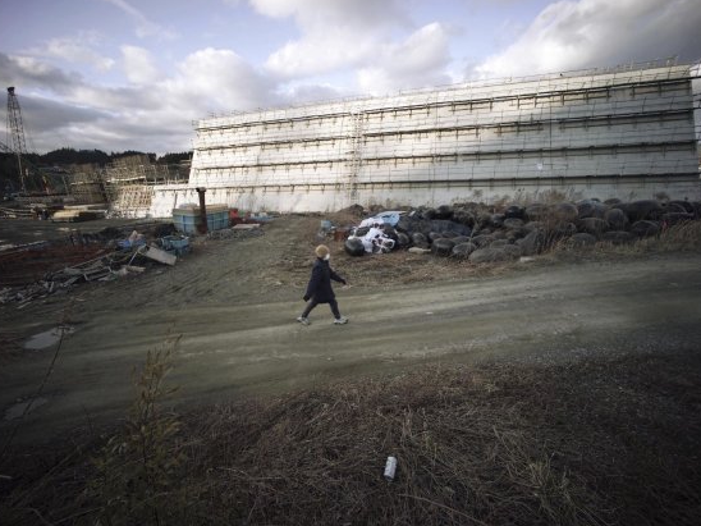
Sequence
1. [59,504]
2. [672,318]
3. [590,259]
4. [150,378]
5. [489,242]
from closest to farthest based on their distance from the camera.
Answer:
[150,378] → [59,504] → [672,318] → [590,259] → [489,242]

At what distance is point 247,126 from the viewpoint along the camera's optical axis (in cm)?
3327

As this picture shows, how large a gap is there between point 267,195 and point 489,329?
93.4 ft

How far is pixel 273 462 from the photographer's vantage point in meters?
3.35

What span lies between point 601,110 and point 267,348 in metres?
27.6

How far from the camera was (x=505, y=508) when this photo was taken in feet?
9.22

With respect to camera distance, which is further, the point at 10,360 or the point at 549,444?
the point at 10,360

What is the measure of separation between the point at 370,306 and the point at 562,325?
403 centimetres

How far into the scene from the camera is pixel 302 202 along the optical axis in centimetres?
2990

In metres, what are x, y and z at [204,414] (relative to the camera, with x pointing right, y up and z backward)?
(-1.98, -2.03, -4.28)

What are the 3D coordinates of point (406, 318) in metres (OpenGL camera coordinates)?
(1.25, -1.24, -7.28)

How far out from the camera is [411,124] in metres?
27.1

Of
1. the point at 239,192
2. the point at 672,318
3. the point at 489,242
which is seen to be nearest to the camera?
the point at 672,318

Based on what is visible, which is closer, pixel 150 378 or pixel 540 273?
pixel 150 378

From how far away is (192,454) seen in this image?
3465 millimetres

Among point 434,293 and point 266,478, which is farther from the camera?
point 434,293

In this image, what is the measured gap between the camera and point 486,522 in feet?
8.85

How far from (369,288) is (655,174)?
23.4 meters

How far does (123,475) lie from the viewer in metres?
2.00

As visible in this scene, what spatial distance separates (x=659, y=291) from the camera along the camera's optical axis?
7.51 meters

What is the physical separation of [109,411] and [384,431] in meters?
3.98

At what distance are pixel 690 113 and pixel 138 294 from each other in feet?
105

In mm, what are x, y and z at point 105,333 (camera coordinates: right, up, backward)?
(-5755, -1648, -7394)
